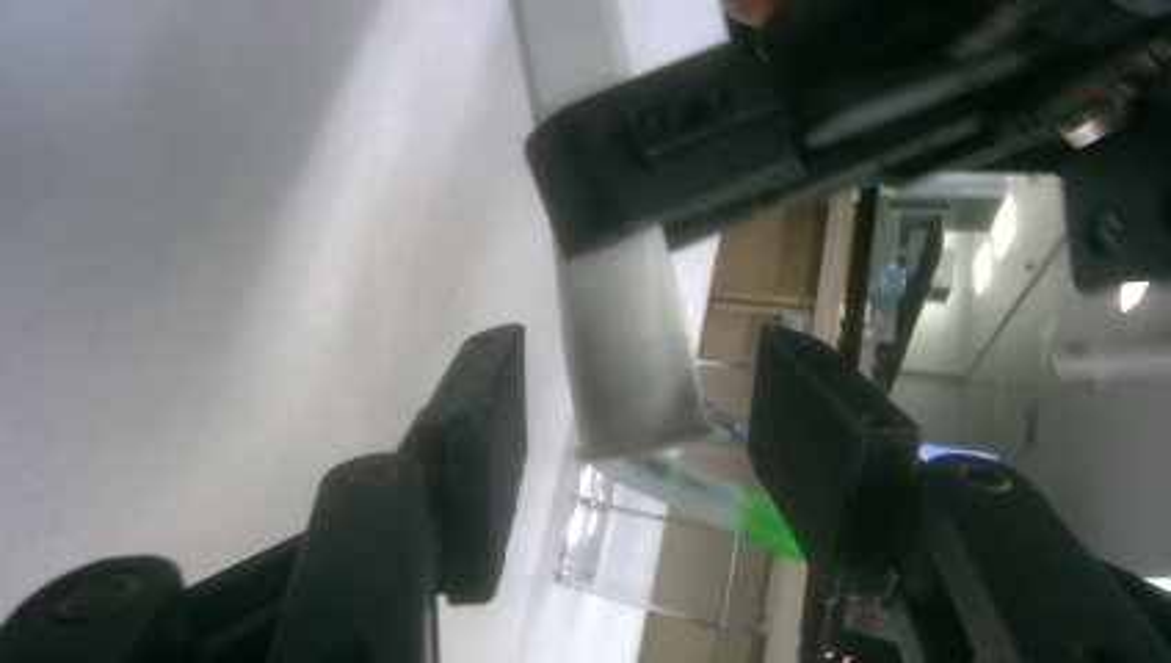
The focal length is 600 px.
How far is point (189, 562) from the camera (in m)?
0.127
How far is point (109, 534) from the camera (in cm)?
11.2
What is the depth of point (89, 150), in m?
0.103
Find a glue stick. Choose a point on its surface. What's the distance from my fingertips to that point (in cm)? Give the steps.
Where the fingertips would meet: pixel (632, 366), depth: about 11.2 cm
Glue stick: pixel (691, 490), depth: about 29.3 cm
Ahead = object depth - fingertip depth = 29.3 - 11.2 = 18.1 cm
Right of the fingertips: about 4.3 cm
Down from the fingertips: about 7.1 cm
Total distance = sqrt(ahead^2 + right^2 + down^2) = sqrt(18.1^2 + 4.3^2 + 7.1^2) = 19.9 cm
